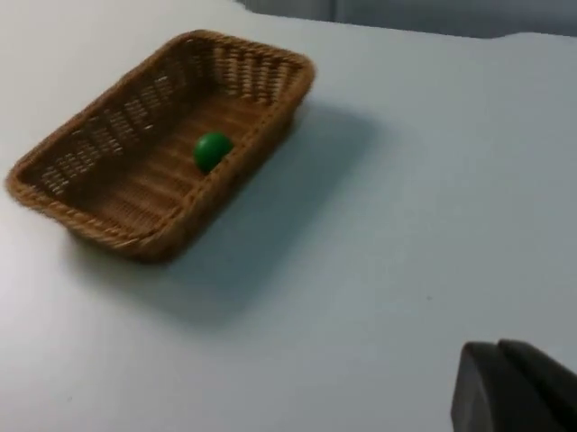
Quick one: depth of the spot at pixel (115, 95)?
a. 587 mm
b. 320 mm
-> a.
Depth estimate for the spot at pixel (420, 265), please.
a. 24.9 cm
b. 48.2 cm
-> b.
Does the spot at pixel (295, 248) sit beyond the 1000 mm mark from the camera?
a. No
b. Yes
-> a.
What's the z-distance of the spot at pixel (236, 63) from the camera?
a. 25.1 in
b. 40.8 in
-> a.
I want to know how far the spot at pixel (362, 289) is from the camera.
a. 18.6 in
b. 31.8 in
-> a.
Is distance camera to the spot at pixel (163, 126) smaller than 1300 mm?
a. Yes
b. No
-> a.
